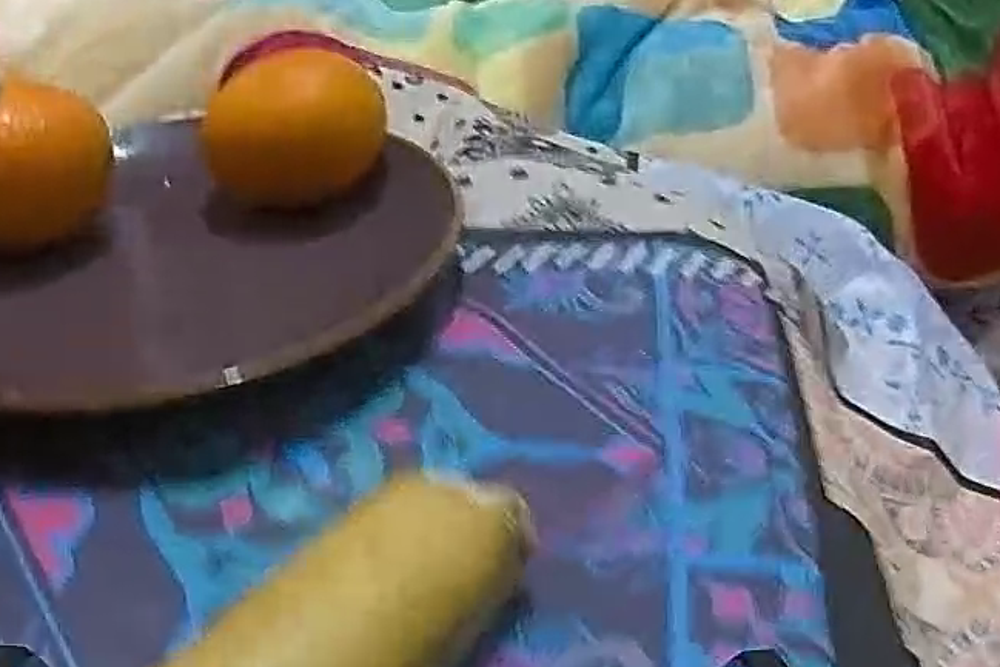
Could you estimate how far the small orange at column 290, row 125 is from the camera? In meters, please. 0.298m
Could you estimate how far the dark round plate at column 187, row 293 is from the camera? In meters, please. 0.289m
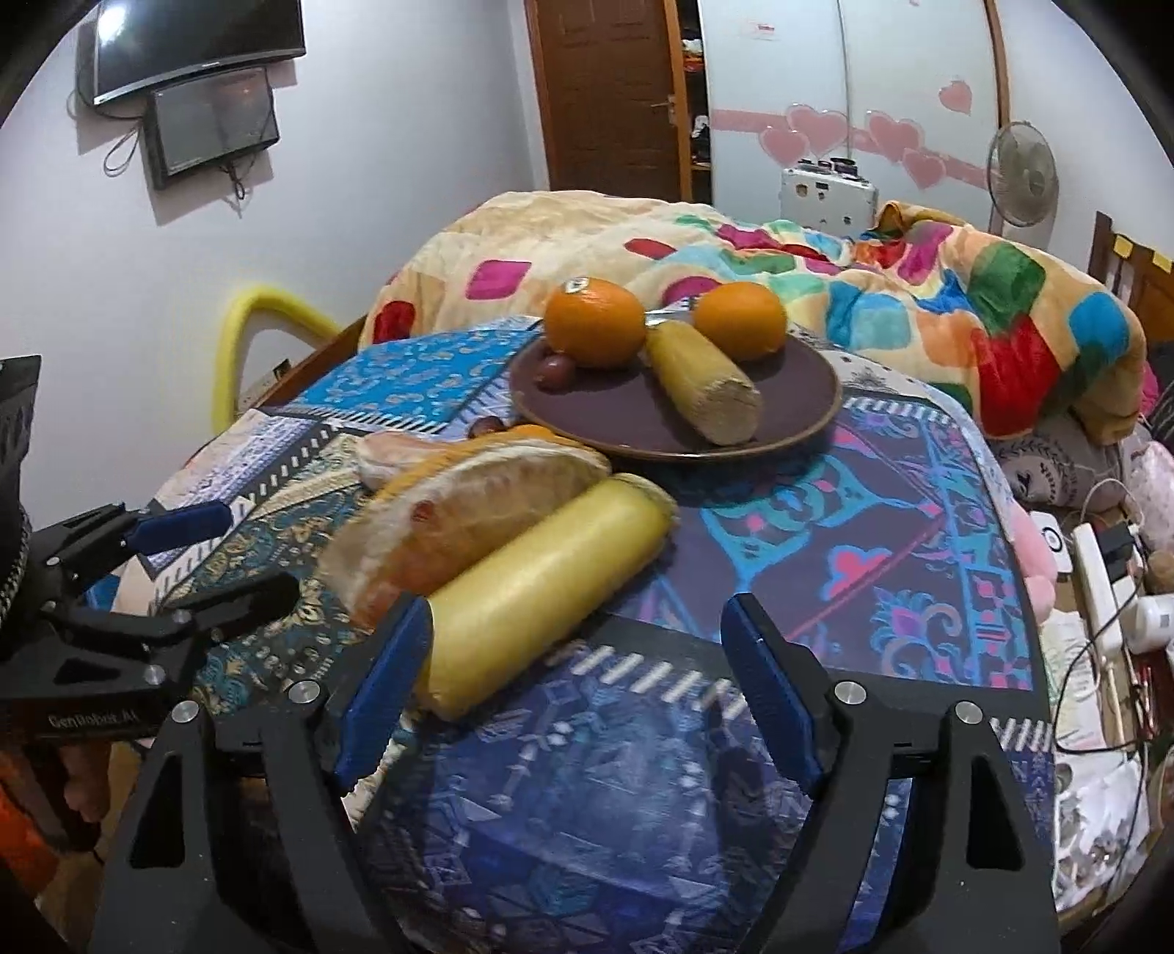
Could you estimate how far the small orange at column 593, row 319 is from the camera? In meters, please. 0.248m
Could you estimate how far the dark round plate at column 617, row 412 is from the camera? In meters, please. 0.243m
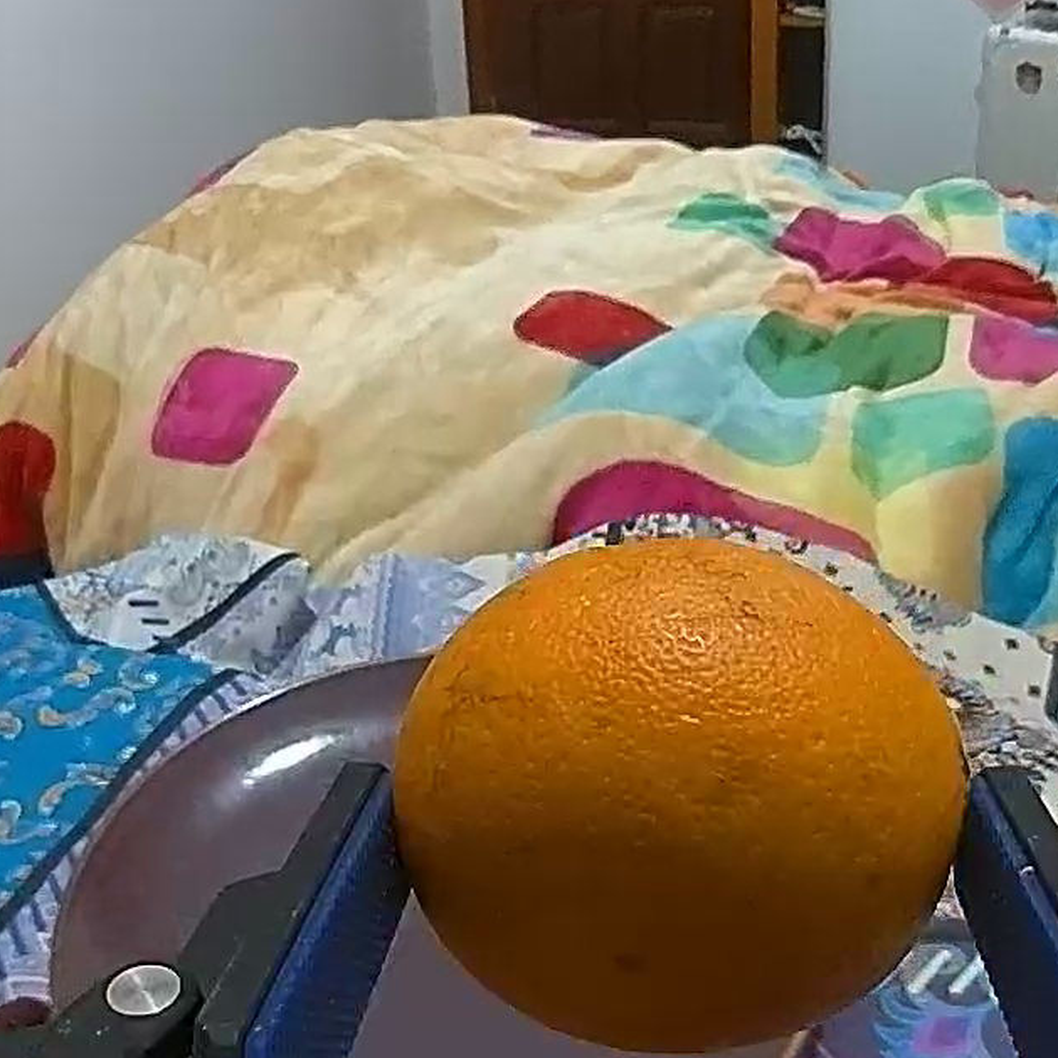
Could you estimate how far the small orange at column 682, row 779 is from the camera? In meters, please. 0.088m
